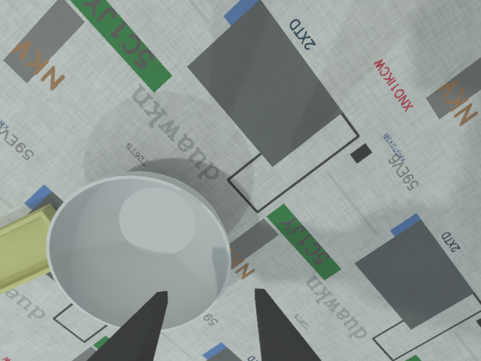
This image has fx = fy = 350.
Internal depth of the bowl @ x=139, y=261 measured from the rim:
4.3 cm
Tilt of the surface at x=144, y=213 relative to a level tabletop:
0°
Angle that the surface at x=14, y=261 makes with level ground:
0°
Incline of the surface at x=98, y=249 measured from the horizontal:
56°
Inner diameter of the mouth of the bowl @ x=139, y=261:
9.4 cm
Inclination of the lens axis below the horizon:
69°
